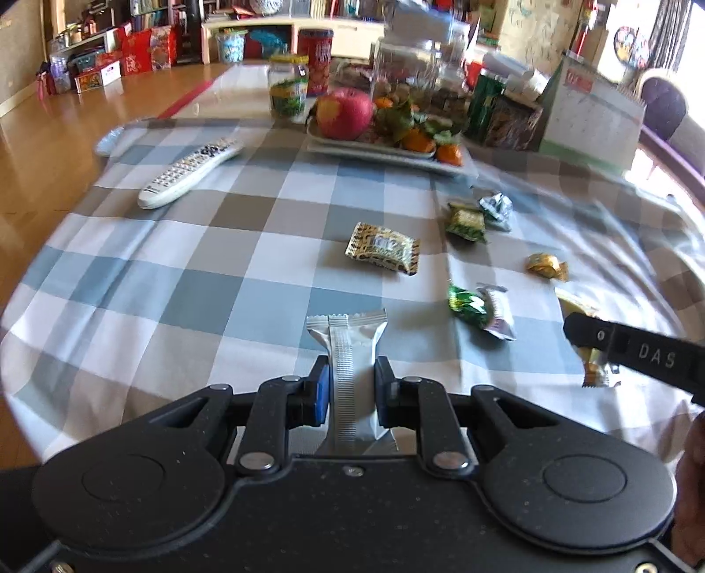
At what distance from the camera does pixel (358, 341) appear (centimeters)?
=> 14.1 cm
At what distance from the camera does the silver snack bar at (350, 348) appear (centimeters)?
=> 13.9 cm
At what distance from the camera does pixel (401, 322) appear (centimeters)?
=> 27.9 cm
At what distance from the camera does pixel (549, 88) appear (centimeters)?
=> 40.8 cm
At what distance from the camera does the white wrapper at (498, 309) appear (centimeters)?
=> 28.1 cm
